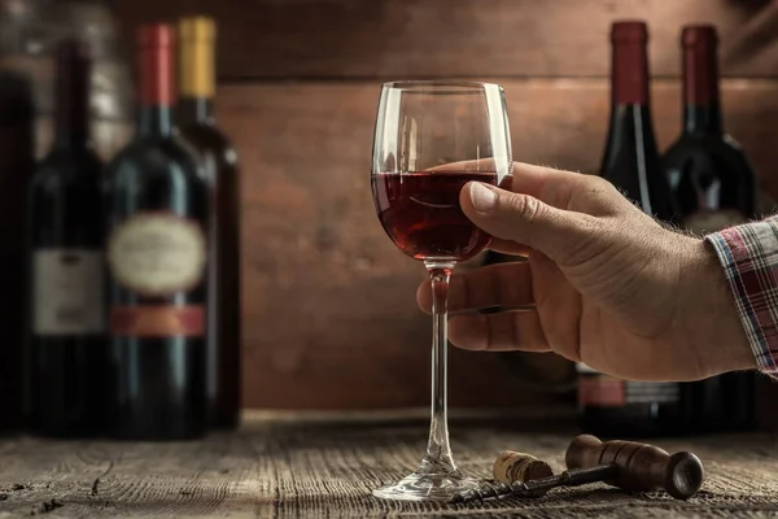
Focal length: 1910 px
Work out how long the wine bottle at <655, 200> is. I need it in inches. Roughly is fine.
11
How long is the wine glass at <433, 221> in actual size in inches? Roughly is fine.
8
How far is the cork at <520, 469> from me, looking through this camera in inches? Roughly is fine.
38
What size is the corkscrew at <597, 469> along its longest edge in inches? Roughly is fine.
5
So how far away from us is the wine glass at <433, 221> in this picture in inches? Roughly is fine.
38
